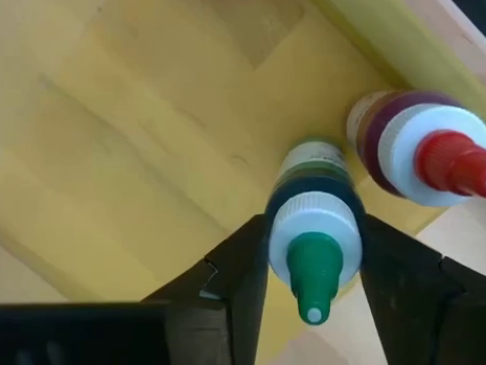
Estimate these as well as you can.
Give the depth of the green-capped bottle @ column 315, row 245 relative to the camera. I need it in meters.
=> Approximately 0.089 metres.
